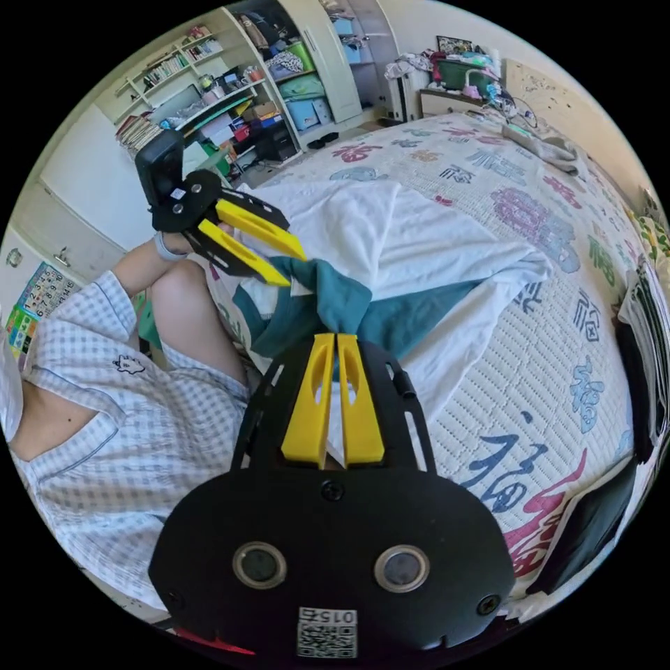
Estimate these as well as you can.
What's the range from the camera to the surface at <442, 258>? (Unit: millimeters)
Around 177 millimeters.

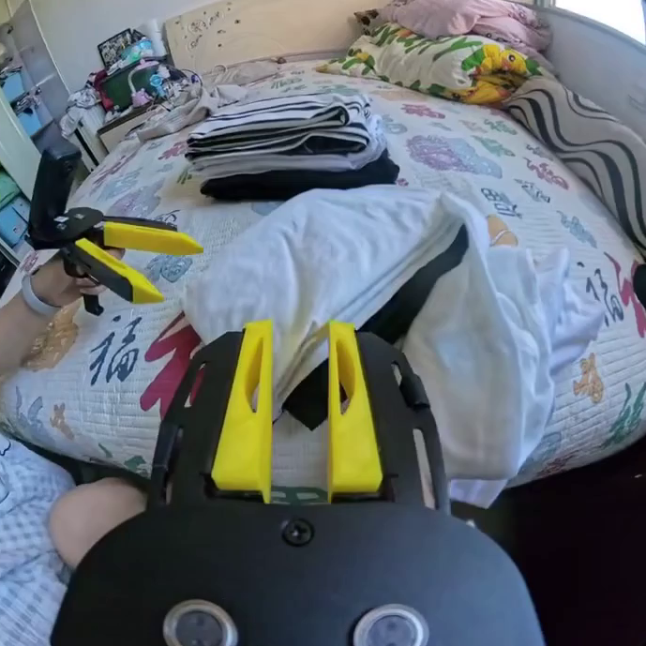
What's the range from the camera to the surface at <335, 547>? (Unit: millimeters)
Around 41 millimeters.

